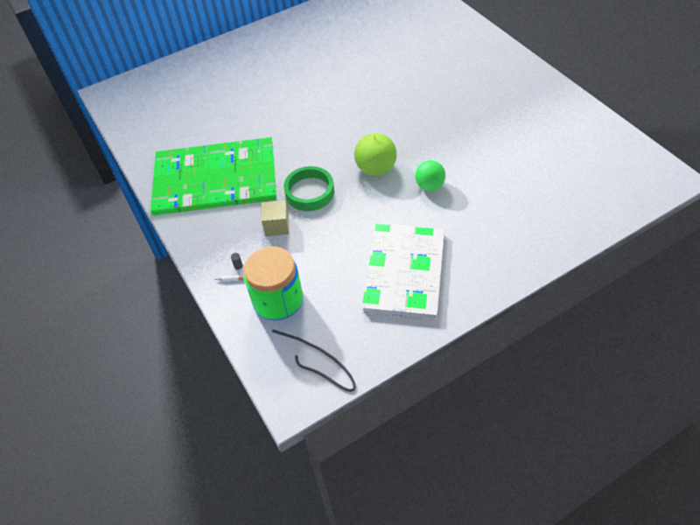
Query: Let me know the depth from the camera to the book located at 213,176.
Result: About 122.7 centimeters.
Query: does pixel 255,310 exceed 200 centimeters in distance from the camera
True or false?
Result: False.
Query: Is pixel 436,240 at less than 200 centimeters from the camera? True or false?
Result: True.
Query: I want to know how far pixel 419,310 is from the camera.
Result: Depth: 101.9 centimeters.
